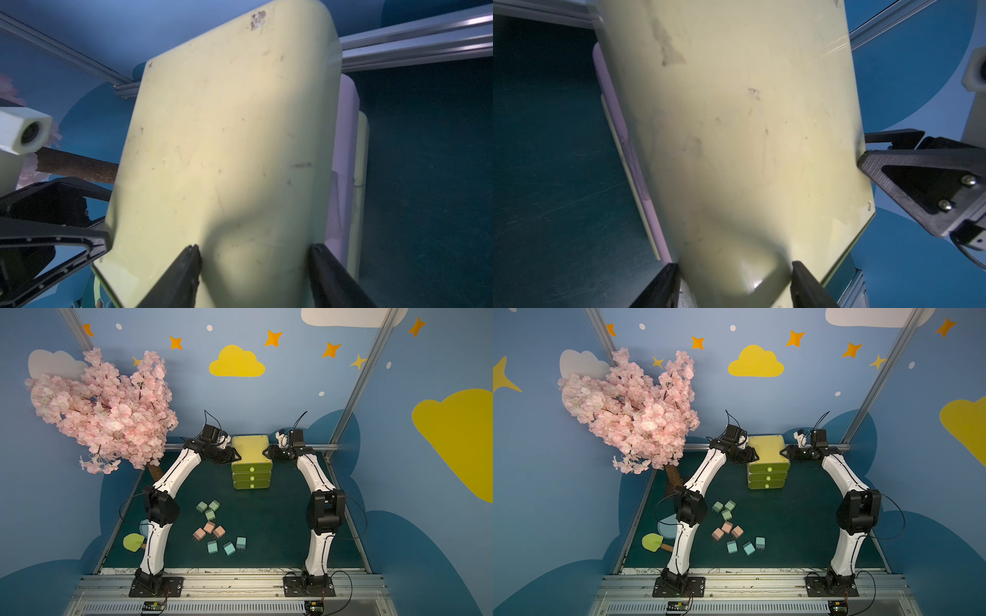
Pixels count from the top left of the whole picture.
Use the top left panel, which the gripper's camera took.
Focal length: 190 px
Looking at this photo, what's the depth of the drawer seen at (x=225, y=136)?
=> 10.8cm
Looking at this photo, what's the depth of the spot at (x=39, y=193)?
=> 17.2cm
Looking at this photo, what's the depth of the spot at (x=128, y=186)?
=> 17.2cm
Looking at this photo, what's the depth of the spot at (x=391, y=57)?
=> 20.7cm
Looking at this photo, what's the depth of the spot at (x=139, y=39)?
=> 44.4cm
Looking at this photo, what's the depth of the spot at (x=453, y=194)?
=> 20.8cm
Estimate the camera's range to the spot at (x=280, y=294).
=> 8.2cm
